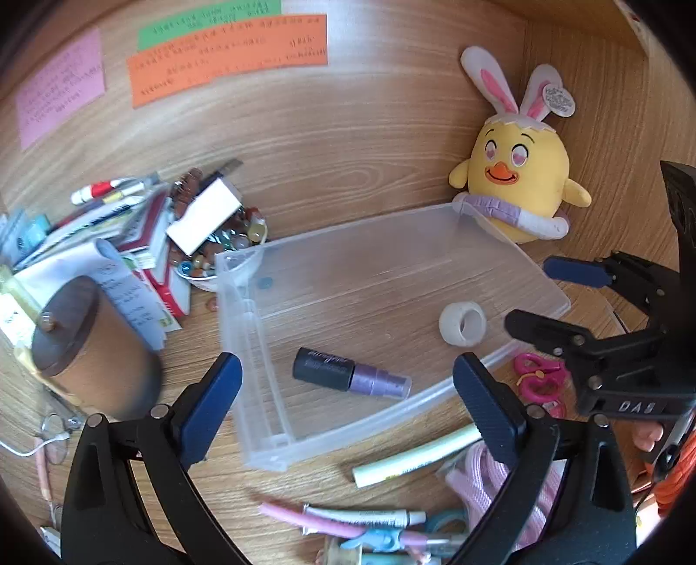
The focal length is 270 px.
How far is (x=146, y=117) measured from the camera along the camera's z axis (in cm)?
17.3

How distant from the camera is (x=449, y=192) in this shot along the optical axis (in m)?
0.40

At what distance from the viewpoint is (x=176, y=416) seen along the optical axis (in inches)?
2.48

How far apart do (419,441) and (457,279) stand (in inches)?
7.09

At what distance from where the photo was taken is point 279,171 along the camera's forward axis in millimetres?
282

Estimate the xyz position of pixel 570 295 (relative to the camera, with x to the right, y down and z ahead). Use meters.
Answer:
(0.293, 0.019, 0.263)

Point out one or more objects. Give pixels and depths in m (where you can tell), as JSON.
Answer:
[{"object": "beige tape roll", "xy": [462, 324], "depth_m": 0.212}, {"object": "pale tube", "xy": [413, 456], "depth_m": 0.152}, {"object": "brown canister", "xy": [87, 343]}, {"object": "clear plastic bin", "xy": [244, 348]}, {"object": "yellow chick plush", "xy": [518, 187], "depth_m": 0.256}, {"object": "bead bowl", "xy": [218, 257], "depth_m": 0.197}]

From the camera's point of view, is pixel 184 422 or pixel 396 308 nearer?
pixel 184 422

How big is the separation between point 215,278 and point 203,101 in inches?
7.10

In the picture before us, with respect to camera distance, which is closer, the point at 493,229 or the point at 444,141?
the point at 493,229

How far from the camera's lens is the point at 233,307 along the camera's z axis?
0.620 ft

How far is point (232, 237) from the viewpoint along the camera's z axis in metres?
0.24

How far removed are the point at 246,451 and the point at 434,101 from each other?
15.60 inches

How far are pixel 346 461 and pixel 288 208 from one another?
28.0cm

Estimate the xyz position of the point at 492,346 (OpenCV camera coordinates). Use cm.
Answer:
(13.7, 6.2, 22.4)

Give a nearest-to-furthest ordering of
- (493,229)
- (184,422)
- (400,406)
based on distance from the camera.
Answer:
(184,422) < (400,406) < (493,229)

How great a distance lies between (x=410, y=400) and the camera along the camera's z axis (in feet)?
0.41

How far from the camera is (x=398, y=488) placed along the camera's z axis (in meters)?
0.15
